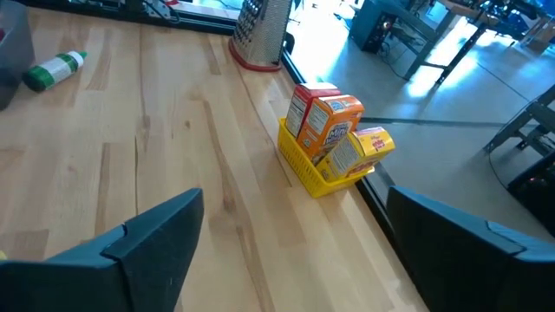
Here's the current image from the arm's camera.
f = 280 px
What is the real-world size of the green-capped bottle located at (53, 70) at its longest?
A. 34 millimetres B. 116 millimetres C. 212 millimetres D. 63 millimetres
B
